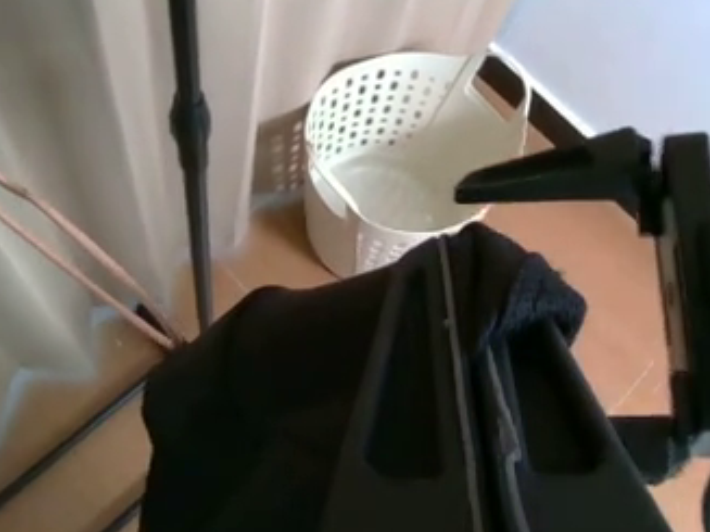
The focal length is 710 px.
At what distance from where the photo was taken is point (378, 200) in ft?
5.256

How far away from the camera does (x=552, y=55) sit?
163.9 centimetres

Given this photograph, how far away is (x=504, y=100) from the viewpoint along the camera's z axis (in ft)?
6.025

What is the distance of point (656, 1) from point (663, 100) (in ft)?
0.700

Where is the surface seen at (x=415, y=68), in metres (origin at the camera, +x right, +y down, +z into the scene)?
(0.123, -0.393, 1.429)

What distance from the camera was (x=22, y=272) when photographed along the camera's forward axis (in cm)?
93.8

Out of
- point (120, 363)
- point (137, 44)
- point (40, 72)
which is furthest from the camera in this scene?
point (120, 363)

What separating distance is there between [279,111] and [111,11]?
0.493 m

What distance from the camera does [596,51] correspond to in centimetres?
154.1

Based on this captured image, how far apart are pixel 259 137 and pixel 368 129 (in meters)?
0.313

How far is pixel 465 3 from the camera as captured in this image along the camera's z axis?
56.91 inches

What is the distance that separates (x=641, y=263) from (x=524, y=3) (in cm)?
66.8

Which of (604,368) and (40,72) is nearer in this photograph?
(40,72)

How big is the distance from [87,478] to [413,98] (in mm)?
968

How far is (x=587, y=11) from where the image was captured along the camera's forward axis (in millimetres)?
1496

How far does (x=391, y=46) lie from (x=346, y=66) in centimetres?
11.6

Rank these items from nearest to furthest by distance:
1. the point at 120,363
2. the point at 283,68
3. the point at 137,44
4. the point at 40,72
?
1. the point at 40,72
2. the point at 137,44
3. the point at 283,68
4. the point at 120,363

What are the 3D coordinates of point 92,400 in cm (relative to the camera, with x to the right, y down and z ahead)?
(-48.9, 25.3, 135.6)

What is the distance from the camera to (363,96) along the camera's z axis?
1456mm

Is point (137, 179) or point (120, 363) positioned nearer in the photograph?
point (137, 179)

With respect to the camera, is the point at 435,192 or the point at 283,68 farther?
the point at 435,192

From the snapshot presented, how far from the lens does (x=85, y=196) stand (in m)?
1.019

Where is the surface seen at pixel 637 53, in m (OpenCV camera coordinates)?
(0.590, -0.445, 1.463)
